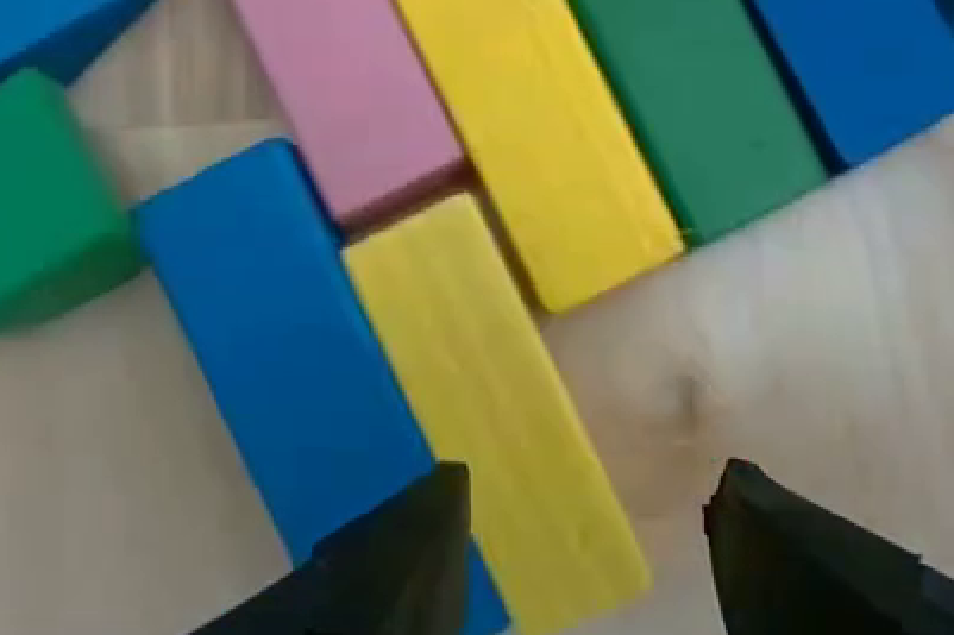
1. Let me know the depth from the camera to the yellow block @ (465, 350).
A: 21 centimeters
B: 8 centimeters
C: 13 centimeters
C: 13 centimeters
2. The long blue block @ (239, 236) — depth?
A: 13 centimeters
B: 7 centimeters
A: 13 centimeters
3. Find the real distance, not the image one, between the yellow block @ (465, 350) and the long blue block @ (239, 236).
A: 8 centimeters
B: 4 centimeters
B: 4 centimeters
